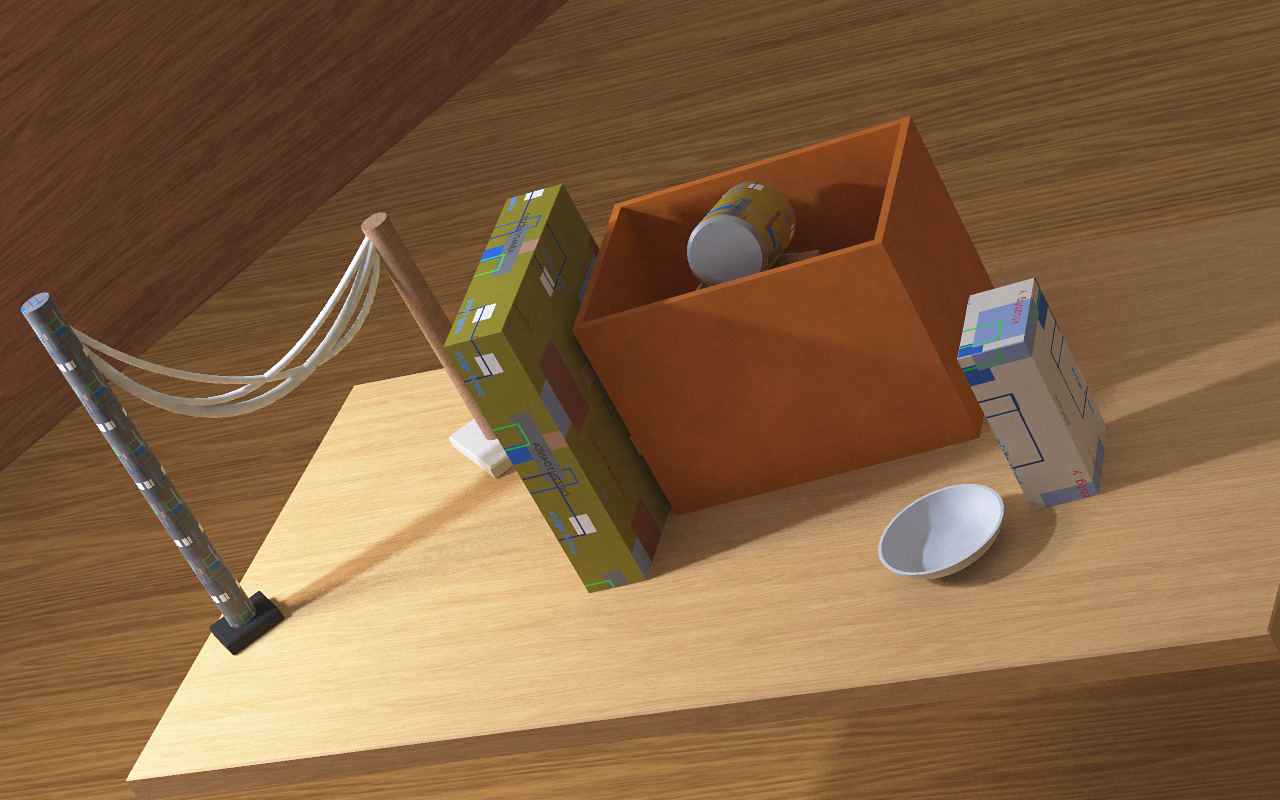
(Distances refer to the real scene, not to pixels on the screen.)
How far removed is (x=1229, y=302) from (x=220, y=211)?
277.6cm

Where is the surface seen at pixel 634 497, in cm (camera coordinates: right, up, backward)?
(-0.5, -8.8, -316.4)

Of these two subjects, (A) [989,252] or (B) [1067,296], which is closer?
(B) [1067,296]

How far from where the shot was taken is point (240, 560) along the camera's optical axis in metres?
4.89

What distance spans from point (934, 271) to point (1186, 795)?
2.649 ft

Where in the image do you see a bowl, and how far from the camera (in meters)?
(942, 532), 2.996 meters

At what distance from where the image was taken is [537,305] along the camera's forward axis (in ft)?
10.09

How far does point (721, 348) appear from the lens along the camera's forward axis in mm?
3085

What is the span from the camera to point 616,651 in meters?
3.08

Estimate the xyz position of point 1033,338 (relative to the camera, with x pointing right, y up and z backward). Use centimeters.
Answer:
(32.4, 5.1, -288.7)

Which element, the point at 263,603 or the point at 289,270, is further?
the point at 289,270

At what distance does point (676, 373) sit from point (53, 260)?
2511 millimetres

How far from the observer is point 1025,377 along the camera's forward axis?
2.88m

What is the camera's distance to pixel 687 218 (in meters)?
3.24

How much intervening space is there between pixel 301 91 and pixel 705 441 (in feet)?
8.55

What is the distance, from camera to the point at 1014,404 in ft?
9.53

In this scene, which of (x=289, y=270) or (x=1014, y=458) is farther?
(x=289, y=270)

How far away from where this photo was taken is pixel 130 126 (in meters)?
5.47
